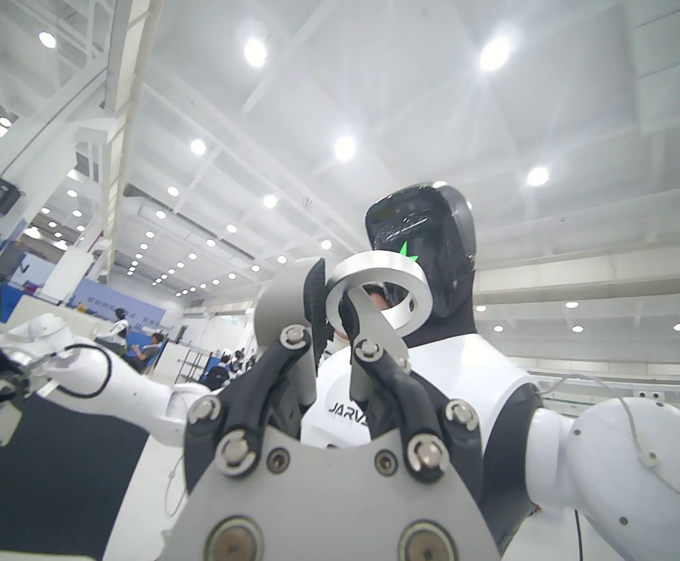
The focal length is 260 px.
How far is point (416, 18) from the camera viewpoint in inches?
88.41

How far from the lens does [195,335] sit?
6423 mm

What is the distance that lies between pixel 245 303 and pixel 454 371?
7.157 metres

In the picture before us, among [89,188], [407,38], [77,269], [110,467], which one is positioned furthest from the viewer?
[77,269]

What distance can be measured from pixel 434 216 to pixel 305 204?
4.203 m

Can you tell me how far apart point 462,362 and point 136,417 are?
58.3 cm

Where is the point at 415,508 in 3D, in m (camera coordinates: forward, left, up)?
(0.052, -0.018, -0.048)

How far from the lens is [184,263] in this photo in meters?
6.814

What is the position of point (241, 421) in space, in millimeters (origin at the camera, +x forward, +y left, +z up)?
(65, 23, -36)

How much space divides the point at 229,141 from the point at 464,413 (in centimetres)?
468.7

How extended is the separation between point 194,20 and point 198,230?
438.3cm

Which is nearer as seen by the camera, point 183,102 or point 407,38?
point 407,38

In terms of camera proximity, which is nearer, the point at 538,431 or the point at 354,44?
the point at 538,431

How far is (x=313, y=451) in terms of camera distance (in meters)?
0.061

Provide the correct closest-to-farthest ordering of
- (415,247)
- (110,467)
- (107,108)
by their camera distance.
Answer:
1. (415,247)
2. (110,467)
3. (107,108)

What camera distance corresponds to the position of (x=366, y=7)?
7.444 feet

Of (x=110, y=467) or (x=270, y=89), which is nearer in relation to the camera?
(x=110, y=467)

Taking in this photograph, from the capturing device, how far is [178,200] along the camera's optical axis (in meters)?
5.335

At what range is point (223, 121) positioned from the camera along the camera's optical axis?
11.814 feet

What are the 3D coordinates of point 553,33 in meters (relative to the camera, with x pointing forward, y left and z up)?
(2.033, -2.070, 2.334)

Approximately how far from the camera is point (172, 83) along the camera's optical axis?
3342 mm

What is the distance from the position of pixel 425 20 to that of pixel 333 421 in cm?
344.1

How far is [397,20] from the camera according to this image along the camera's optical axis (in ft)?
7.535
